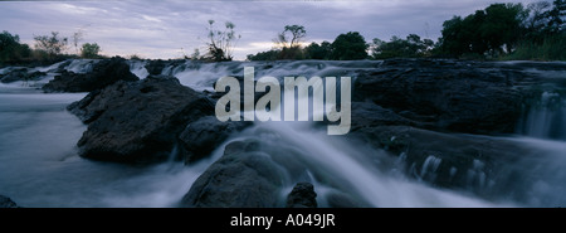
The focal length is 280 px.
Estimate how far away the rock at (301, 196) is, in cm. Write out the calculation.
Endpoints: (287, 196), (317, 196)
Actual span ≈ 27.2 cm
Apparent span = 317 − 287 = 30 px
Depth = focal length × actual span ÷ apparent span = 280 × 27.2 ÷ 30 = 253.9 cm
